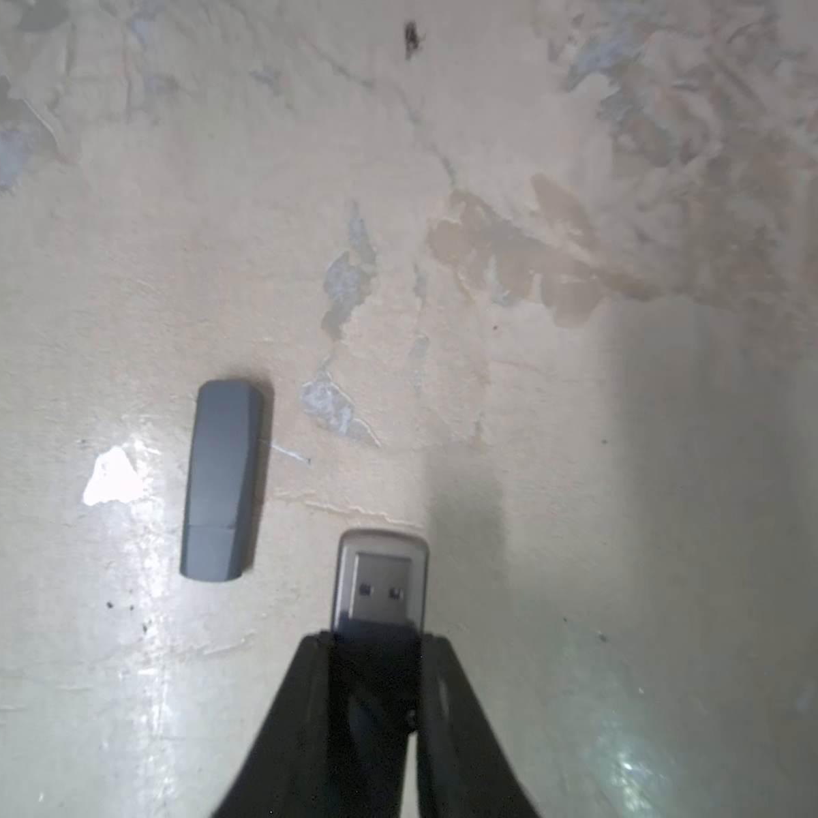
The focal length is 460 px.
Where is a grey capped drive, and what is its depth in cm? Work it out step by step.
Pixel: (222, 482)
Endpoints: (187, 475), (258, 484)
Apparent span = √((258 - 187)² + (484 - 475)²) = 72 px
Actual span ≈ 2.1 cm
Depth = focal length × actual span / apparent span = 460 × 2.1 / 72 = 13.4 cm
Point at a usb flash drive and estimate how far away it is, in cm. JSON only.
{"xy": [382, 585], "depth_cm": 9.5}
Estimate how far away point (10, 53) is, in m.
0.158
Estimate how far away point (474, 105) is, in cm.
15.8
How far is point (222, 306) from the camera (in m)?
0.149
